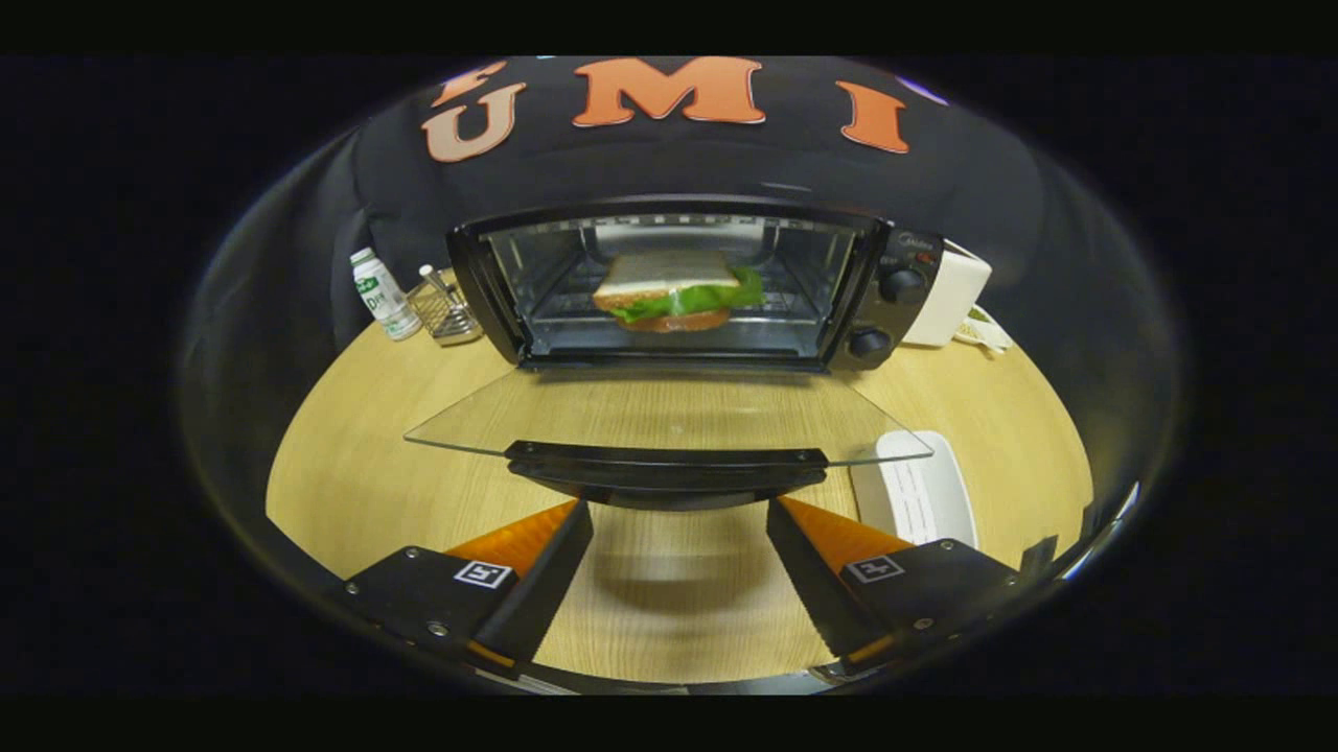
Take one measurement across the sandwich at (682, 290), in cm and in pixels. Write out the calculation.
Physical span ≈ 13.3 cm
Endpoints: (593, 294), (761, 287)
Span in pixels = √((761 - 593)² + (294 - 287)²) = 168 px
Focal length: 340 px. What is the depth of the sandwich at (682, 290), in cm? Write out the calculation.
Depth = focal length × physical span / span in pixels = 340 × 13.3 / 168 = 26.9 cm
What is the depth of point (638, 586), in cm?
19.5
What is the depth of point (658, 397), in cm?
31.8
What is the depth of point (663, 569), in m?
0.204
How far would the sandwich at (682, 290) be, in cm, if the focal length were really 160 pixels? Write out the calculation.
Depth = focal length × physical span / span in pixels = 160 × 13.3 / 168 = 12.7 cm
